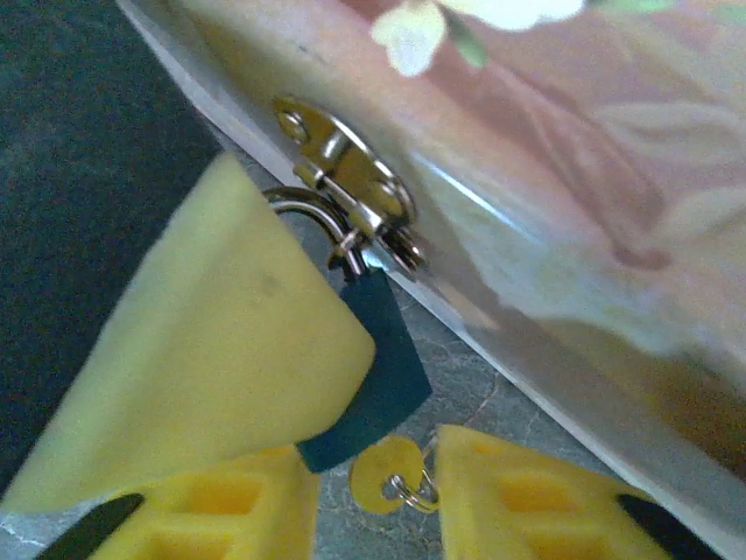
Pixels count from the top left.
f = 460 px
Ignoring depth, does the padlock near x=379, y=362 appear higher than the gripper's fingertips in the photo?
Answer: Yes.
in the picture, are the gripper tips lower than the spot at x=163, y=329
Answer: Yes.
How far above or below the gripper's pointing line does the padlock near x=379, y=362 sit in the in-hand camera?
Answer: 3.1cm up.
